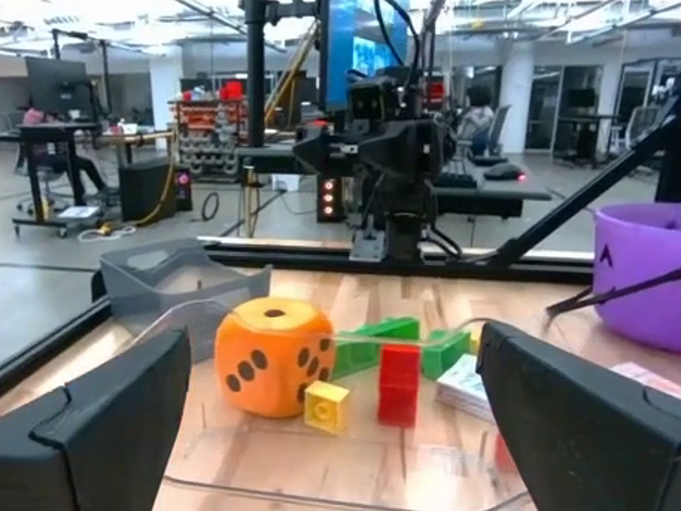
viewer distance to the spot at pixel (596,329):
590 mm
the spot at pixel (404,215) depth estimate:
737 mm
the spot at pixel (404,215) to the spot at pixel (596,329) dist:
291 mm
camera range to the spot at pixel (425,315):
620 mm
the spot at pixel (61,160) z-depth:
4139 mm
